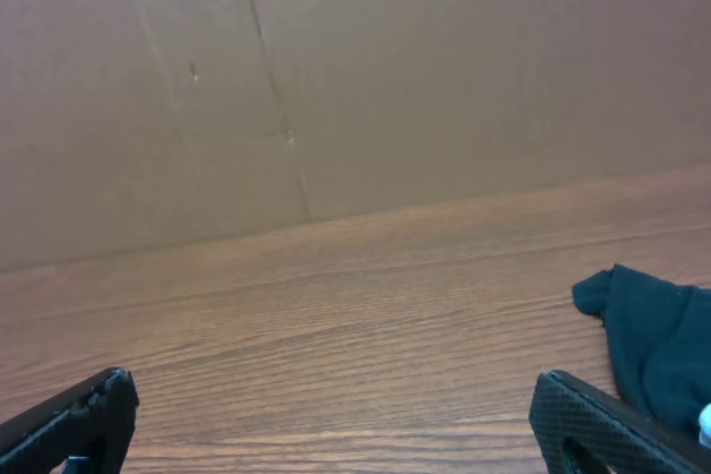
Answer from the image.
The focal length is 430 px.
Are my fingertips within 0.2 meters of the black garment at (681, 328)? True or false? false
